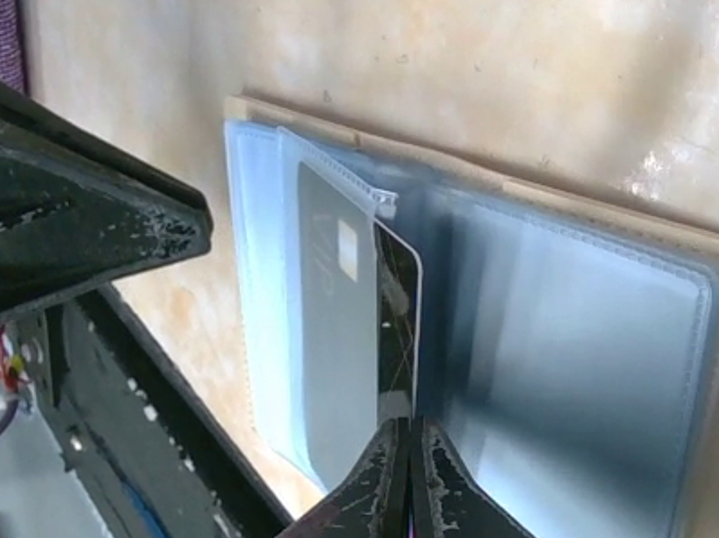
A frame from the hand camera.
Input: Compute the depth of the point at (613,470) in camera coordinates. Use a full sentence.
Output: In this image, the depth of the point at (613,470) is roughly 126mm.
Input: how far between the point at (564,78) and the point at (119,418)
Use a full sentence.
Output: The point at (119,418) lies at a distance from the point at (564,78) of about 292mm.
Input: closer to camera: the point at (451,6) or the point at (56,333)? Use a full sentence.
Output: Of the point at (451,6) and the point at (56,333), nearest the camera position is the point at (451,6).
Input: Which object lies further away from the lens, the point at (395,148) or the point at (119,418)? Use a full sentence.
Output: Between the point at (395,148) and the point at (119,418), the more distant from the lens is the point at (119,418).
